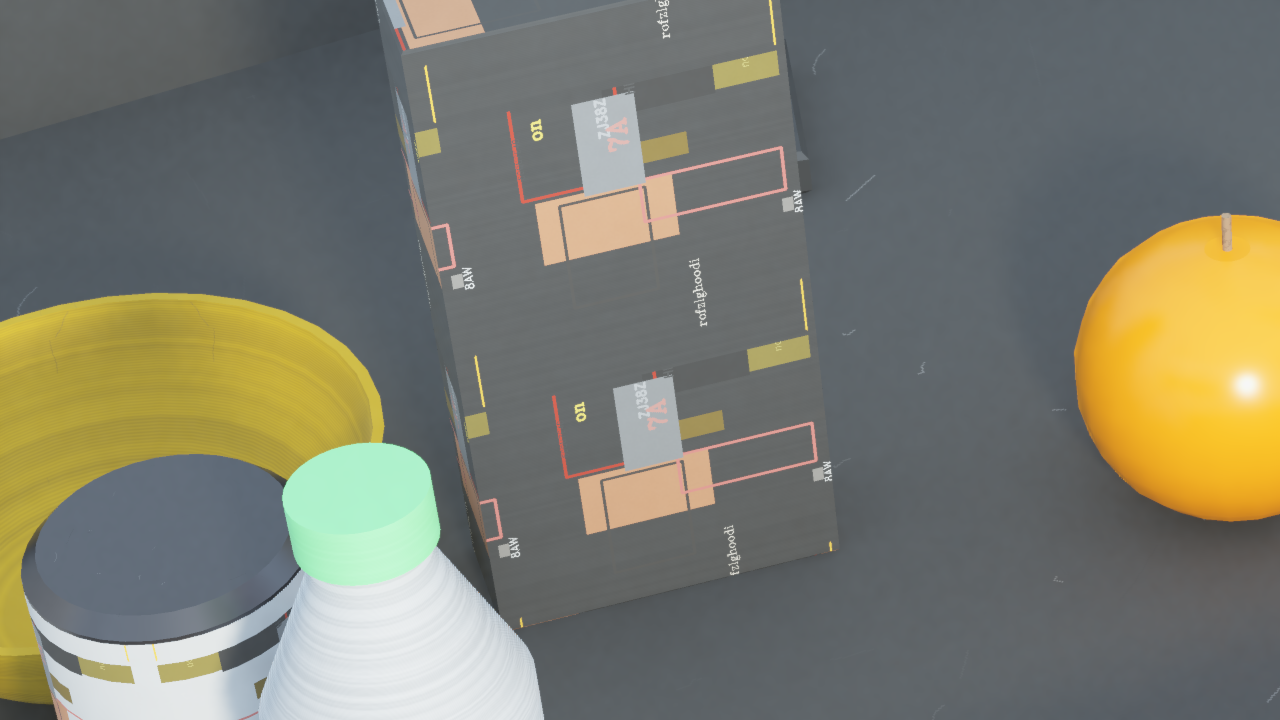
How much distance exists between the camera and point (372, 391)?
1.02 meters

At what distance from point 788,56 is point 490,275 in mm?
281

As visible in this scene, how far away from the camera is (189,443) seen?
1069 millimetres

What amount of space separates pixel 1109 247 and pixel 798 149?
10.1cm

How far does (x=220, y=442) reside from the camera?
106.6 cm

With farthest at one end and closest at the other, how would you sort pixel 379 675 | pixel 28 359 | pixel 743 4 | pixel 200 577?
pixel 28 359
pixel 743 4
pixel 200 577
pixel 379 675

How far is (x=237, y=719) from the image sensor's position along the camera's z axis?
33.44 inches

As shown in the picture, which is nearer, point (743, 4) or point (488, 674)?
point (488, 674)

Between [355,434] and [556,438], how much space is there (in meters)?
0.07

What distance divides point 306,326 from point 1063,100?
27.2cm

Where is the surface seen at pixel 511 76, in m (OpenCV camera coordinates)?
(-0.031, -0.068, 0.916)

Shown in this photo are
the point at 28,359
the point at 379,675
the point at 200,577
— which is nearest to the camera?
the point at 379,675

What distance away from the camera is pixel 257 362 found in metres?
1.06

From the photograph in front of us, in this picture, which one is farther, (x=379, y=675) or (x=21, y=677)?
(x=21, y=677)

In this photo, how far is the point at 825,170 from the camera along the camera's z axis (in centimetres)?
117.2

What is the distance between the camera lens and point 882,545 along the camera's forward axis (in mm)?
1020

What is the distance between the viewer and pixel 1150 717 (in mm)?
952

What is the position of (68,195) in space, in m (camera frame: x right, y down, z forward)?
(-0.180, -0.052, 1.211)

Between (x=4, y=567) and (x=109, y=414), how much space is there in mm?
54

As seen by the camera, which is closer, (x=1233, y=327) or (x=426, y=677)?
(x=426, y=677)

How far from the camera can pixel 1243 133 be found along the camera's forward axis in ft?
3.81

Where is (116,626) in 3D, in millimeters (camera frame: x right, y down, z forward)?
(-114, 58, 834)

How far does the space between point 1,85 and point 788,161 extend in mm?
376
